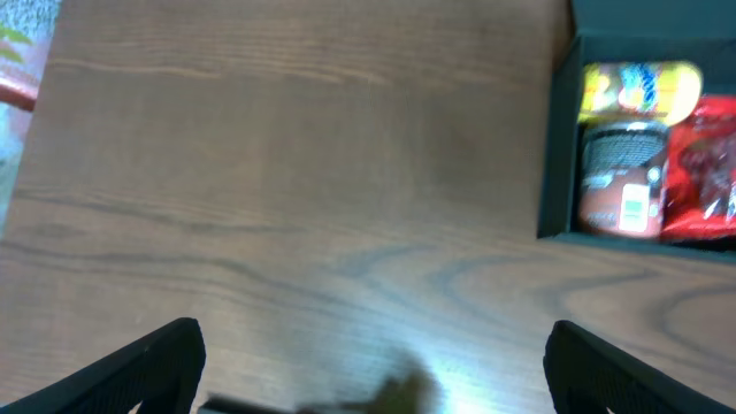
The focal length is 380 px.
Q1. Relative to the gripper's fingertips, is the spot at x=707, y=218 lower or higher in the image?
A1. Higher

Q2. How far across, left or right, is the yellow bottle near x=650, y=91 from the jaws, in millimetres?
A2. Right by 247 mm

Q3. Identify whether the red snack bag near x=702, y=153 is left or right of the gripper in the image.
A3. Right

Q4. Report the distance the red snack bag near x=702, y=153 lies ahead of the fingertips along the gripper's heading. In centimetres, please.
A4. About 24.6 cm

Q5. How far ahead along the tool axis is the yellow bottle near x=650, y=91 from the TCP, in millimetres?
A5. About 268 mm

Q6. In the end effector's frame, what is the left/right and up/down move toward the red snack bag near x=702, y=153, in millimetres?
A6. Right by 294 mm, down by 30 mm

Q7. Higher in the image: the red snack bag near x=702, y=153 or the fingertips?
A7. The red snack bag near x=702, y=153

